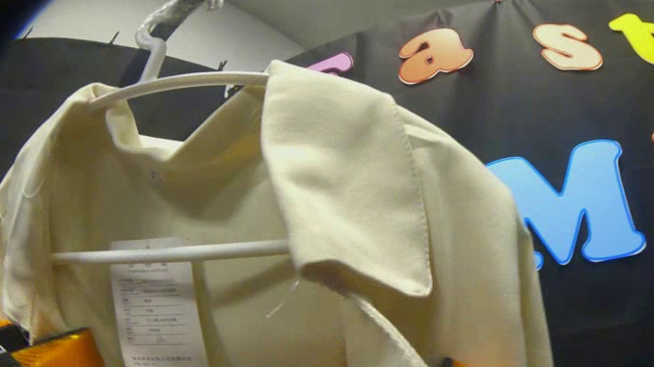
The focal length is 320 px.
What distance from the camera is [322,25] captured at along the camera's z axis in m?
2.379

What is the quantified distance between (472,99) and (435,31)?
34.9cm

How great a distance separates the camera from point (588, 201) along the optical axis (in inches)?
18.60

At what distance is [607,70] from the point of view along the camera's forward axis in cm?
51.2

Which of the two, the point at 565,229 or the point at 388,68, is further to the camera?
the point at 388,68

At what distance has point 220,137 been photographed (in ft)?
0.469

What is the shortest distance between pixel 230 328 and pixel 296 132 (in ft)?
0.370

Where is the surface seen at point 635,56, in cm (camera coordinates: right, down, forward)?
(78.4, -48.1, 46.6)

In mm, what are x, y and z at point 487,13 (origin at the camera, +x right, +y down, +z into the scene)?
(450, -663, 767)

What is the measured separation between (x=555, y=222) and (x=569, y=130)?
0.257 meters

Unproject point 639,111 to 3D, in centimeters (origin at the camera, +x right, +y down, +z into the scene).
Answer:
(71.0, -25.5, 44.2)

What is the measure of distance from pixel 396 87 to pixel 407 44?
198 mm

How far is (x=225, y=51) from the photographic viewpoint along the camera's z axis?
6.556 feet

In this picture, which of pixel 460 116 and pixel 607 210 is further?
pixel 460 116

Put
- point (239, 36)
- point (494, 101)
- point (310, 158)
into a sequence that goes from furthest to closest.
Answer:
point (239, 36), point (494, 101), point (310, 158)

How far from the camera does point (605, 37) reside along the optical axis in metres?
0.531

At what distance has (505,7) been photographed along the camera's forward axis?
0.739 meters

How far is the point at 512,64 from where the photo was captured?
669mm

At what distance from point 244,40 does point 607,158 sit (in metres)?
2.444

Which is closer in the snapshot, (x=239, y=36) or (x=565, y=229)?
(x=565, y=229)

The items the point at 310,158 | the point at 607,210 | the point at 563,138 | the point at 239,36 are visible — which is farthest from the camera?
the point at 239,36

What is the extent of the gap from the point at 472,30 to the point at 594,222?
28.39 inches

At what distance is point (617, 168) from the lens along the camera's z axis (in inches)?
17.69
